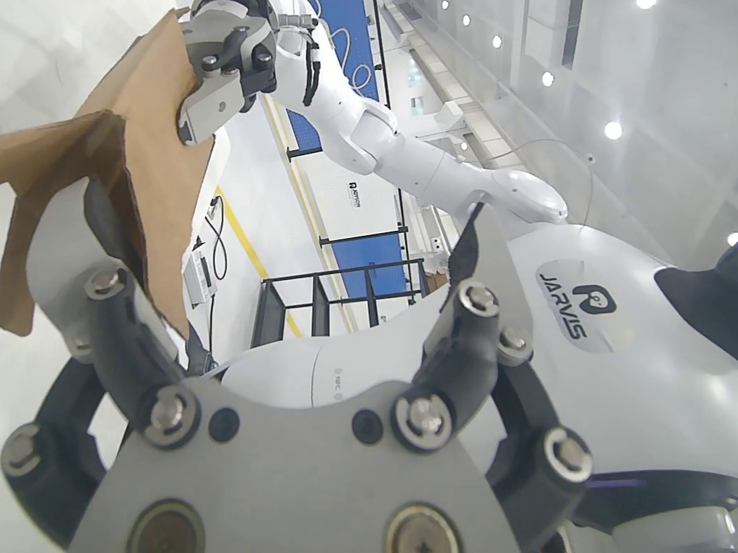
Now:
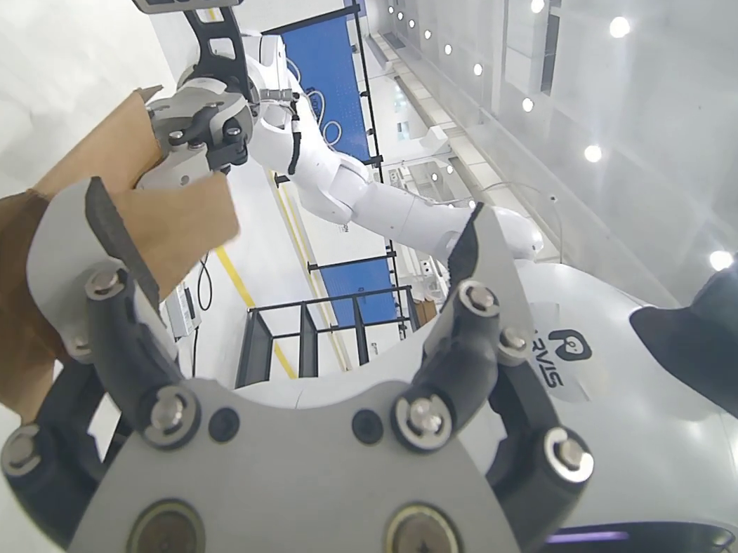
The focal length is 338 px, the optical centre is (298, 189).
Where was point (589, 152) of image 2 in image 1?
[609, 129]
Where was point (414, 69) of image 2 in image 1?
[430, 42]
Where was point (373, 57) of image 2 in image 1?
[388, 29]
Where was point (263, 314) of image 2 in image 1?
[276, 284]
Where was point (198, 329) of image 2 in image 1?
[214, 297]
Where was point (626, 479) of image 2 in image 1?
[650, 430]
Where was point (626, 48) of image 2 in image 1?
[652, 20]
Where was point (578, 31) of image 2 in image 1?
[604, 2]
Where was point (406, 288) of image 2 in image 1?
[418, 261]
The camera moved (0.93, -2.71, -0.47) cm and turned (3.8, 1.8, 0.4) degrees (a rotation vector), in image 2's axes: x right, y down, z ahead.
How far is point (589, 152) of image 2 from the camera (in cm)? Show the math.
Same point in image 1: (609, 129)
Lens distortion: too large to triangulate
Depth by eye ≈ 363.7 cm
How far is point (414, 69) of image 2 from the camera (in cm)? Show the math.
Same point in image 1: (430, 42)
Lens distortion: small
Without the rotation = (430, 42) rotated by (-3.8, -1.8, -0.4) degrees = (414, 69)
Parallax in x = 414 - 414 = 0 px, too small to triangulate
Depth by eye ≈ 640.7 cm
